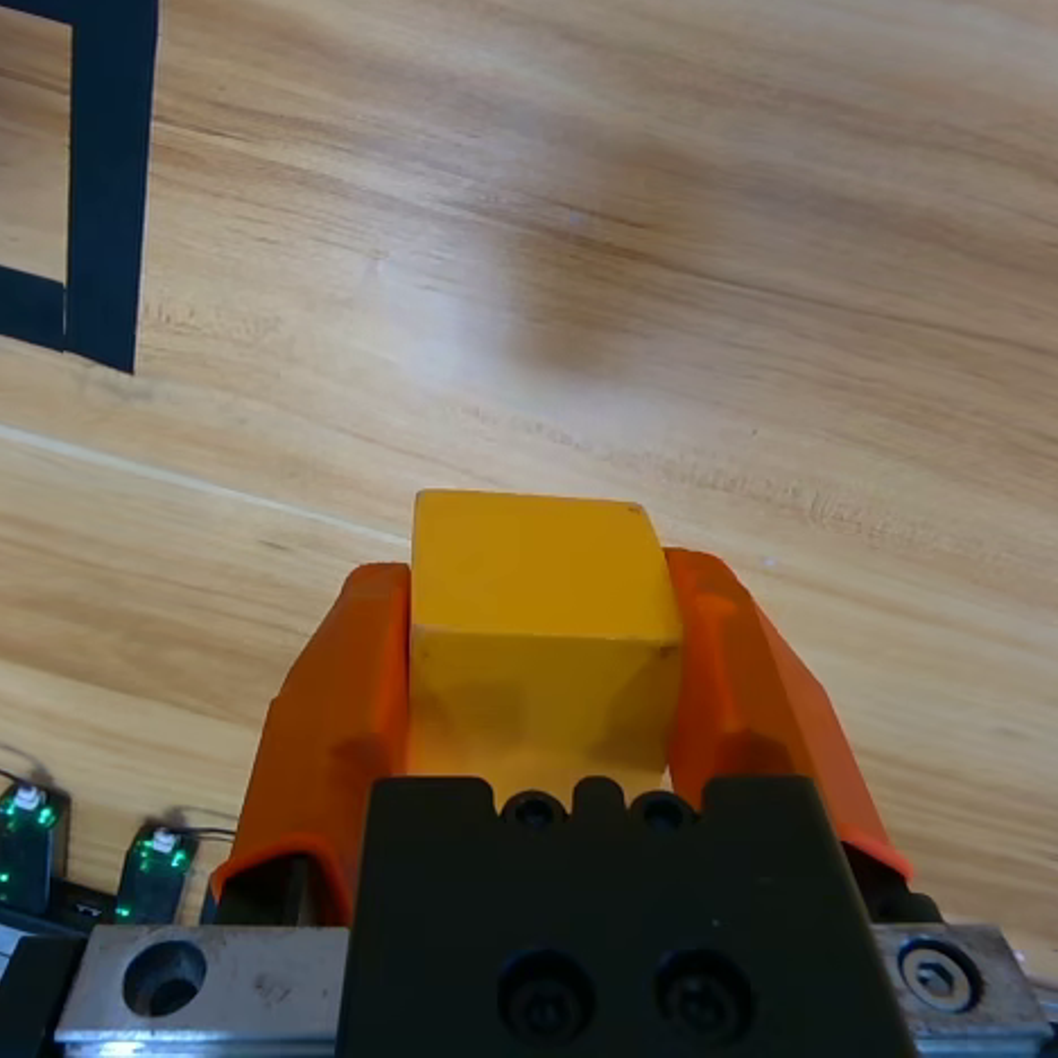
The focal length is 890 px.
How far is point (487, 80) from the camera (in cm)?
20.1
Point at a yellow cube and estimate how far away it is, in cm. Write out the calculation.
Pixel: (545, 611)
Edges: (413, 645), (679, 653)
Size in pixels = sqrt((679 - 413)^2 + (653 - 645)^2) = 266 px
Real size: about 3.7 cm
Depth = focal length * real size / size in pixels = 890 * 3.7 / 266 = 12.4 cm
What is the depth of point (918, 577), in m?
0.253
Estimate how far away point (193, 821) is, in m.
0.334
